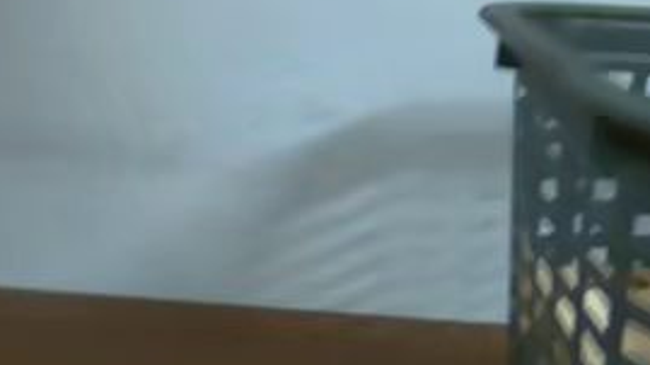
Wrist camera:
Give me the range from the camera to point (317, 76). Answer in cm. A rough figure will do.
61 cm
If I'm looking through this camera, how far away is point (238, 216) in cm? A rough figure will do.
65 cm
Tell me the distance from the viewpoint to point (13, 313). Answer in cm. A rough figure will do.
65 cm
